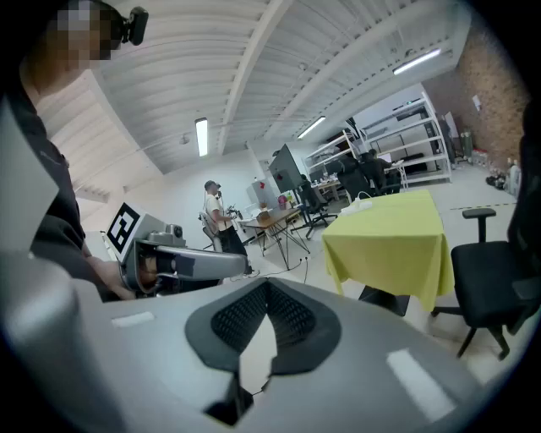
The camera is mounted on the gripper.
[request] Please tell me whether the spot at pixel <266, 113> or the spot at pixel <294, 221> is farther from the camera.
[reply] spot at pixel <294, 221>
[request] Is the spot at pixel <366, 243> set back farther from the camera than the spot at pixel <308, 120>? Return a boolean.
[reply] false
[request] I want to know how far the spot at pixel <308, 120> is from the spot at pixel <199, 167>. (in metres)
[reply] 3.48
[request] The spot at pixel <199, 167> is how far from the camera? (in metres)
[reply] 3.14
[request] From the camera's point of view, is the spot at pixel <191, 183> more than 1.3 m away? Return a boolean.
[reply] true
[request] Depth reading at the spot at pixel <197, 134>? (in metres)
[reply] 1.74
